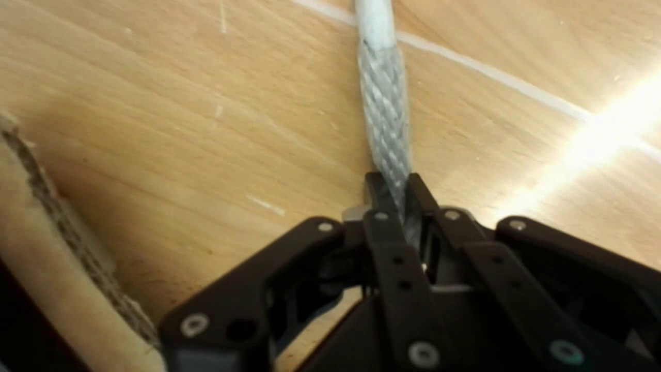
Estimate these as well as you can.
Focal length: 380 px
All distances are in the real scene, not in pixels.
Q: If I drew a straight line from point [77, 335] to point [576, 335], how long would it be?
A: Somewhere around 14cm.
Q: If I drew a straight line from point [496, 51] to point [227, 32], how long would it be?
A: Somewhere around 10cm.
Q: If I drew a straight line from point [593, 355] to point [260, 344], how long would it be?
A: Somewhere around 6cm.
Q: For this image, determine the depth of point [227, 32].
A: It's about 14cm away.
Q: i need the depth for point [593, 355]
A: Roughly 7cm.
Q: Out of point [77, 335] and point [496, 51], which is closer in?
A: It's point [77, 335].
